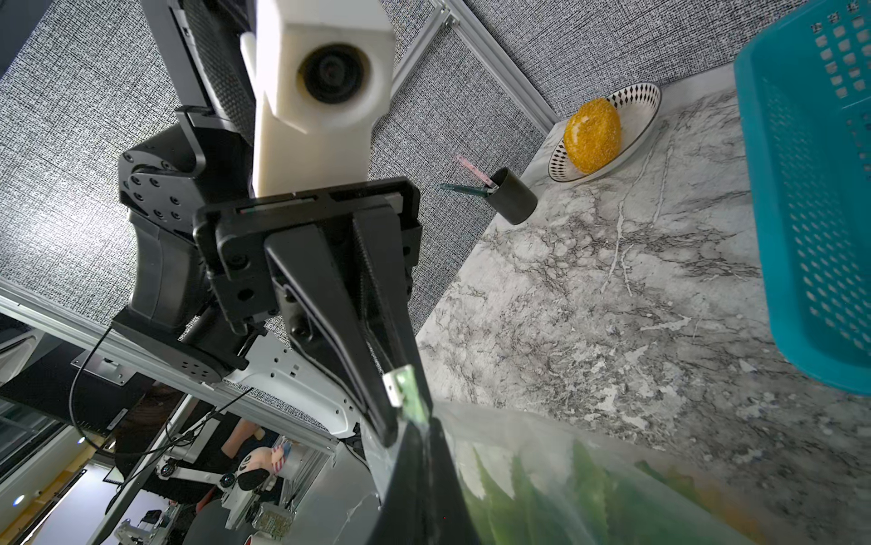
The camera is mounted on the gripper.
the teal perforated basket at (781,121) alignment move from the gripper's centerline (inches) ... right: 12.8; up: 2.8
end effector approach distance the teal perforated basket at (781,121) (inches) ... 9.6
